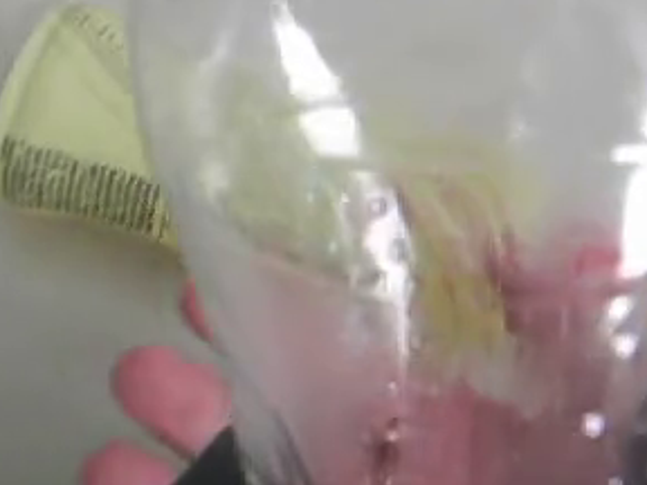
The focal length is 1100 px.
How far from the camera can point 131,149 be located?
0.331 m

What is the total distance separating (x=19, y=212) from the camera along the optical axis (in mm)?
372

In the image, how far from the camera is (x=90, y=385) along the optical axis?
1.174 ft

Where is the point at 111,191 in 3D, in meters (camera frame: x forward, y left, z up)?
(0.339, 0.063, 0.015)

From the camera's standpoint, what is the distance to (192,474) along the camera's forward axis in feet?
0.347

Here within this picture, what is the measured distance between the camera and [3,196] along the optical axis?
349 millimetres

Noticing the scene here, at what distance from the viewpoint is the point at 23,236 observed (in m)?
0.369

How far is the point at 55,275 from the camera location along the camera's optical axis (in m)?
0.368

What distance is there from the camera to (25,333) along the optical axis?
360 millimetres

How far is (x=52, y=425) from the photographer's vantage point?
0.352 meters

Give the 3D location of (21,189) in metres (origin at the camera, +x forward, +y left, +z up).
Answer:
(0.344, 0.089, 0.016)
